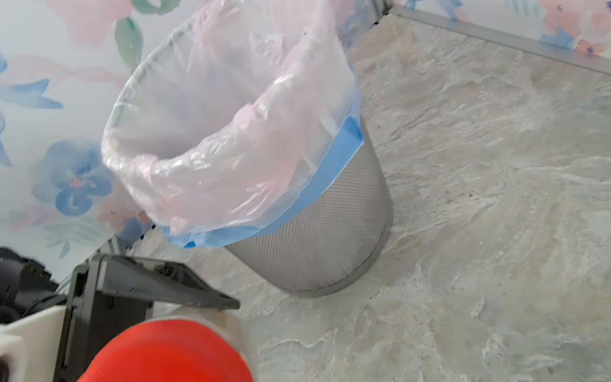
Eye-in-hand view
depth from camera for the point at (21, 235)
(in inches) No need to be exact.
approximately 29 in
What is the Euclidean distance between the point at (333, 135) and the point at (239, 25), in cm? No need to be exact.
approximately 21 cm
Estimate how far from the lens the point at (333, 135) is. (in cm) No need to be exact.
approximately 38 cm
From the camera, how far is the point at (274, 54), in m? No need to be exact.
approximately 0.50 m
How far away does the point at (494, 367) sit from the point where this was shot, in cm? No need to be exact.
approximately 40 cm
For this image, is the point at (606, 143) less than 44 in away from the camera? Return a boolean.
true
